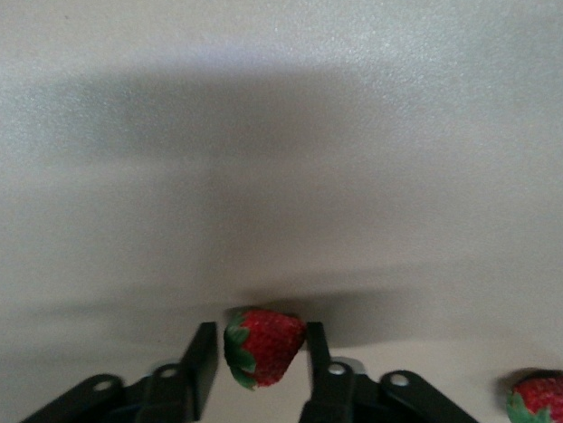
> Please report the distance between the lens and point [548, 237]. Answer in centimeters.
14.0 cm
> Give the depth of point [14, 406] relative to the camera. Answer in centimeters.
18.6 cm
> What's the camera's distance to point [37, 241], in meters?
0.152 m
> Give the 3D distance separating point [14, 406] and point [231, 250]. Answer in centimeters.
15.3 cm
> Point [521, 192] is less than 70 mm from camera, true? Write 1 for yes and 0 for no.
0
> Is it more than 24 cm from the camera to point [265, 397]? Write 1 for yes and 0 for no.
0
